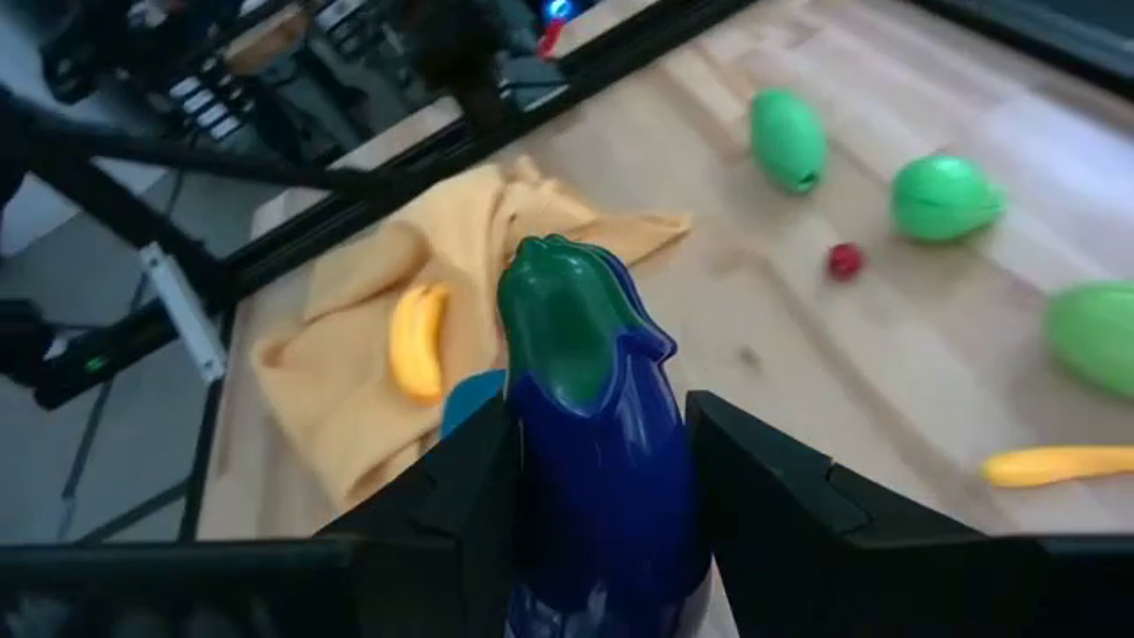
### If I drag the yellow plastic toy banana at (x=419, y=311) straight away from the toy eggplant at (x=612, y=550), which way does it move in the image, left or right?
left

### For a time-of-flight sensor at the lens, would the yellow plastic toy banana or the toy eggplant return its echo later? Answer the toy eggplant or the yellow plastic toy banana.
the yellow plastic toy banana

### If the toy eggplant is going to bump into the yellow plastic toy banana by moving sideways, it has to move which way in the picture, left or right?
left

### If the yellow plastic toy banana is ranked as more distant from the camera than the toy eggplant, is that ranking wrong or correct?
correct

